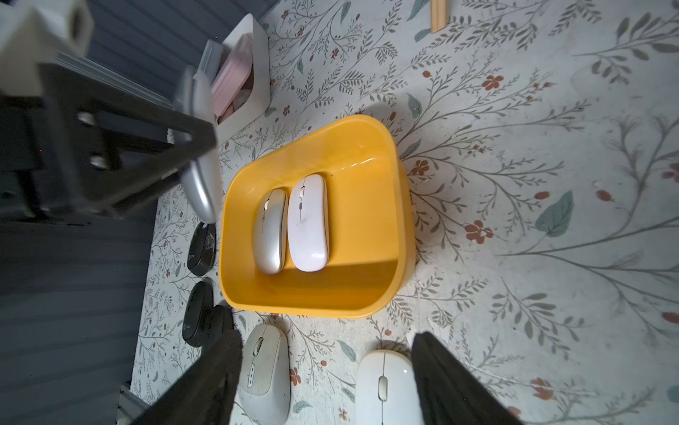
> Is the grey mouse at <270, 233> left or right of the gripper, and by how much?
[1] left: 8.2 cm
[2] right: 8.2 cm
[1]
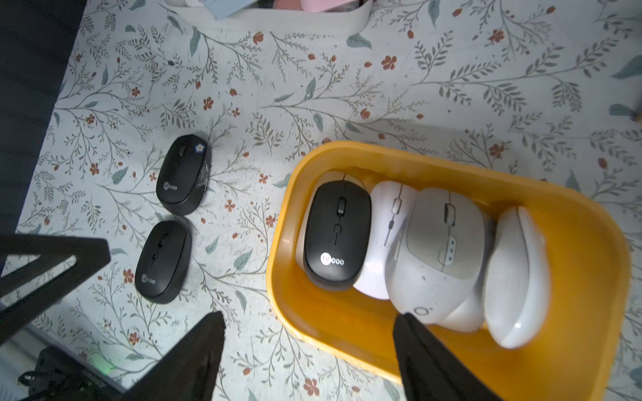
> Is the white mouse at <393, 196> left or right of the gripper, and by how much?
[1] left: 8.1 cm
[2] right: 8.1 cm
[2]
